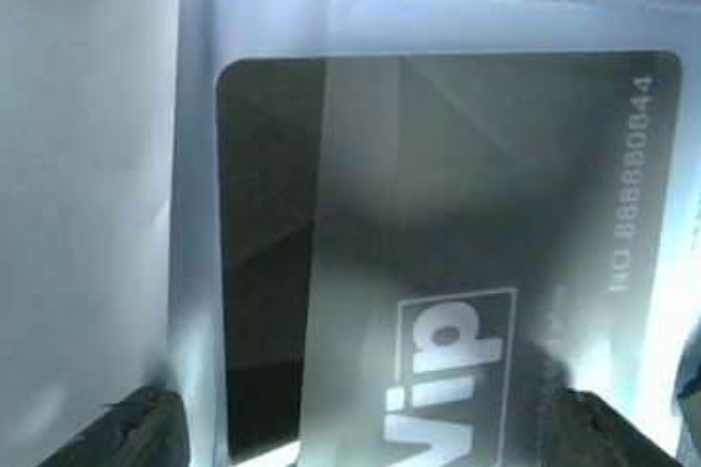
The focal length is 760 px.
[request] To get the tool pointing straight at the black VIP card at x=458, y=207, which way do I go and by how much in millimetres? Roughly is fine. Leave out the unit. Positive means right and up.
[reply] [10, 30]
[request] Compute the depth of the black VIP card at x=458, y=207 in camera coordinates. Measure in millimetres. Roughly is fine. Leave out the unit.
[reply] 86
